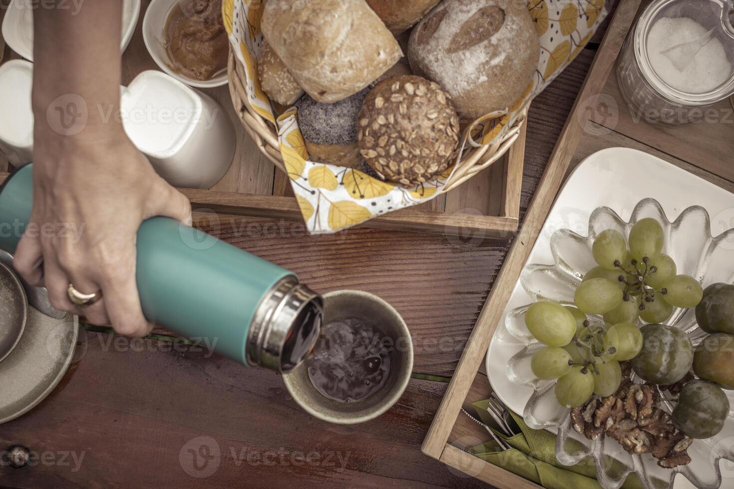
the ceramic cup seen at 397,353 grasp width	10.1 cm
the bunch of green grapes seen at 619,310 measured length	14.4 cm
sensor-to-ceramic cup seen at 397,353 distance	51.9 cm
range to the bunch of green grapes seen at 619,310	49.7 cm
